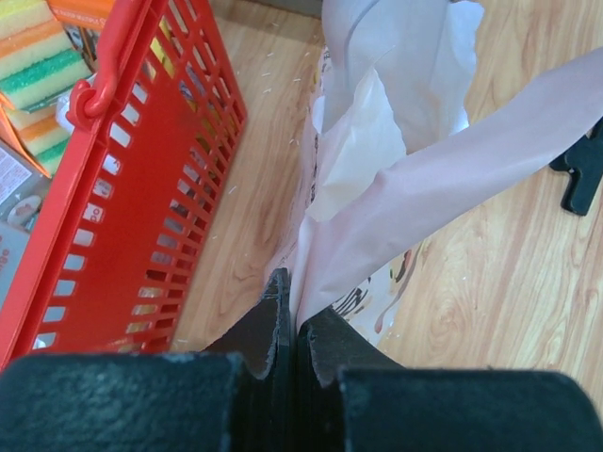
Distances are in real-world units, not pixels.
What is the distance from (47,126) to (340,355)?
1.202ft

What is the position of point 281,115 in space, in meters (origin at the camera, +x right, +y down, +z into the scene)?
(-0.022, -0.122, 0.449)

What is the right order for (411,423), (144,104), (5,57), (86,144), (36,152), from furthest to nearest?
(36,152), (5,57), (144,104), (86,144), (411,423)

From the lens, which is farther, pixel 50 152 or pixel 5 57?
pixel 50 152

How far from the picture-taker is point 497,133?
0.358 ft

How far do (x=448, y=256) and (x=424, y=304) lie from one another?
5.1 centimetres

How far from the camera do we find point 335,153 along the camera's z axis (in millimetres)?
135

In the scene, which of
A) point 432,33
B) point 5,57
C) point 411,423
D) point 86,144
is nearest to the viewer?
point 411,423

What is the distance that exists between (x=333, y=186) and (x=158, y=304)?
0.275 m

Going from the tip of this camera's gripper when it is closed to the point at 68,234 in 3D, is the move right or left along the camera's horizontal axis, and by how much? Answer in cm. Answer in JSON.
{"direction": "left", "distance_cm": 11.6}

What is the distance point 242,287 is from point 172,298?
7.0 cm

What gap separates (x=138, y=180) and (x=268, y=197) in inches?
6.93

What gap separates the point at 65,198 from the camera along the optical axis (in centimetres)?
19.9

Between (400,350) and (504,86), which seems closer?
(400,350)

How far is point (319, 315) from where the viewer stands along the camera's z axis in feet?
0.339

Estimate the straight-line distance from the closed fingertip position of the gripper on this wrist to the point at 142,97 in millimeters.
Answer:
175

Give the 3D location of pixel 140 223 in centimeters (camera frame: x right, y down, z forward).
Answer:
(-11.5, -0.2, 28.8)

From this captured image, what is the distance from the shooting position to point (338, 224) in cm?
11.4

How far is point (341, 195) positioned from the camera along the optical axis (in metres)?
0.132

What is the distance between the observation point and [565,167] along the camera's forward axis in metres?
0.370

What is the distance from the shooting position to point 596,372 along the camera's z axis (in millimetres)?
340

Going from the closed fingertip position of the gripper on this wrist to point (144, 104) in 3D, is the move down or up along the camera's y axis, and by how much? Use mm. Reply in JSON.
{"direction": "up", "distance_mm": 95}

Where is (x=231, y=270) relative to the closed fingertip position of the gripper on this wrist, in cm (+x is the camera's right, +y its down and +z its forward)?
(-7.0, 2.7, 27.2)

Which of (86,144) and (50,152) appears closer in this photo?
(86,144)

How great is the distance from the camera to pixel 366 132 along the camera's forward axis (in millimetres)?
146

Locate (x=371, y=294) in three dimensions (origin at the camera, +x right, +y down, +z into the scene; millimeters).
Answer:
(34, 33, 196)
